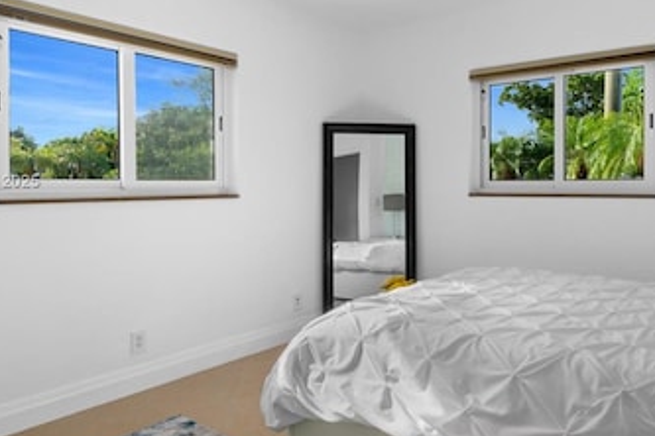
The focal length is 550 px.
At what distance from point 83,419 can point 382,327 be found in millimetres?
1739

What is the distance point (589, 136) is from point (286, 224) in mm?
2167

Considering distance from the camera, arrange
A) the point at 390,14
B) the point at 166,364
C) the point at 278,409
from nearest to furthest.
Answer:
the point at 278,409 < the point at 166,364 < the point at 390,14

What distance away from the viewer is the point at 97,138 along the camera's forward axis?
3216 millimetres

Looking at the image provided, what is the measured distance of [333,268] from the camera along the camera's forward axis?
4.25 metres

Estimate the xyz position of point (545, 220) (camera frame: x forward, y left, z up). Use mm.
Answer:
(3479, -1454, -19)

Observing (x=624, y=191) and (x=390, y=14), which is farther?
(x=390, y=14)

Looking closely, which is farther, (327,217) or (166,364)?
(327,217)

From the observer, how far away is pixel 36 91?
2974 millimetres

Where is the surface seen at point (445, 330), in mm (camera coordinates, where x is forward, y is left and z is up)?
(1922, -424, -393)

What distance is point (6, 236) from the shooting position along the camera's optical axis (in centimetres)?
280

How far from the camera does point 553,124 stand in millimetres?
3566

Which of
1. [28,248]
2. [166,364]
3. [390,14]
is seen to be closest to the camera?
[28,248]

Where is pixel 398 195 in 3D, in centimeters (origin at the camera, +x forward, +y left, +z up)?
(419, -56, 18)

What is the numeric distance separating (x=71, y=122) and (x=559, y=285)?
2626mm

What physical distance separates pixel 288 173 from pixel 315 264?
2.41 feet

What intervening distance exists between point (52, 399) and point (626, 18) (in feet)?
12.2

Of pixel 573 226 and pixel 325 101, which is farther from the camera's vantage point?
pixel 325 101

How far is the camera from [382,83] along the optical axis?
14.2 ft

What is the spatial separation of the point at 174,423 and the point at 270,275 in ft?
4.26

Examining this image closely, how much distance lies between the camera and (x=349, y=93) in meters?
4.41

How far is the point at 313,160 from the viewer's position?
164 inches

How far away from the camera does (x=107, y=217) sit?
10.3ft
